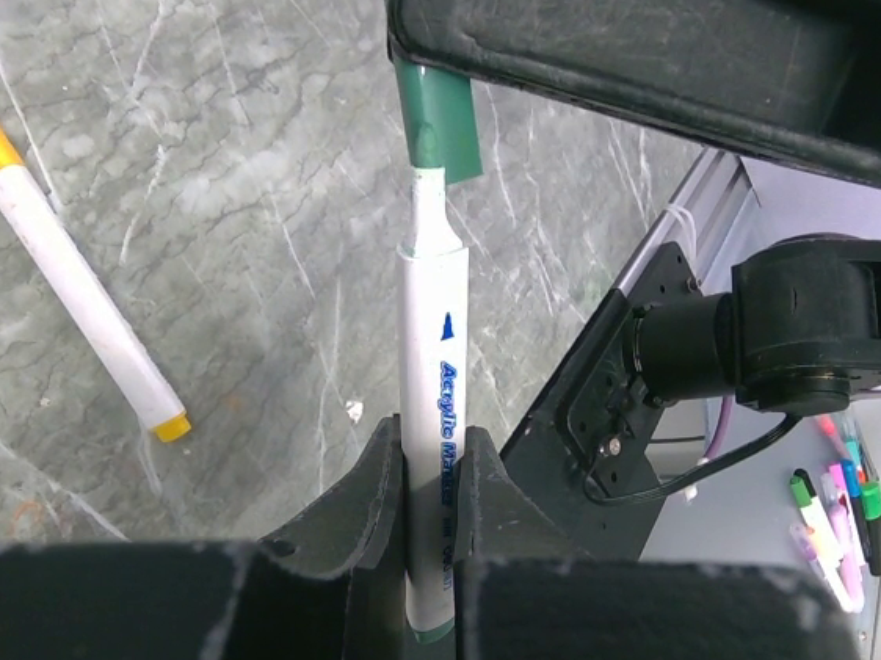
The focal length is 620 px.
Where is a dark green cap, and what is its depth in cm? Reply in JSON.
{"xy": [439, 126], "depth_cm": 9.5}
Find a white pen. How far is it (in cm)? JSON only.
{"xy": [433, 378], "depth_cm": 10.9}
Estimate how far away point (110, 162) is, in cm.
20.3
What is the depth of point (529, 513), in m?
0.092
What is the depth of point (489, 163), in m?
0.335
